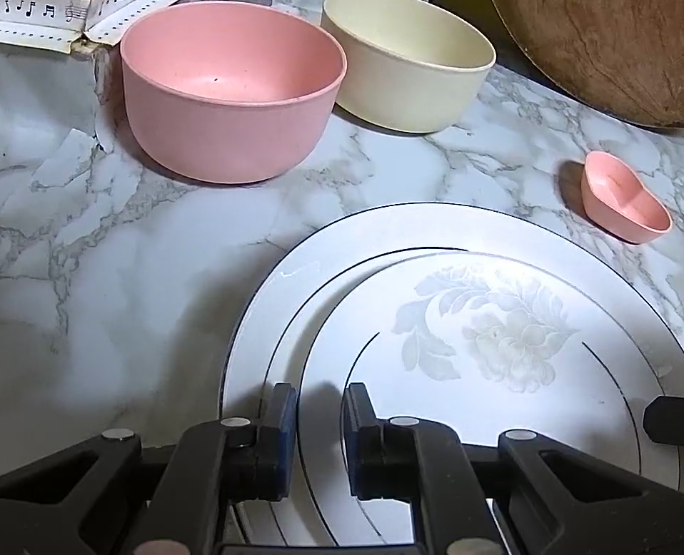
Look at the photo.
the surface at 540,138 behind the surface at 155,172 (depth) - 4.6 inches
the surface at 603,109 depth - 17.2 inches
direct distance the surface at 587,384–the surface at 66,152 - 10.6 inches
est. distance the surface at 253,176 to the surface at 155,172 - 2.0 inches
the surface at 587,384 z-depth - 7.8 inches
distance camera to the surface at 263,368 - 6.3 inches
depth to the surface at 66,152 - 9.7 inches
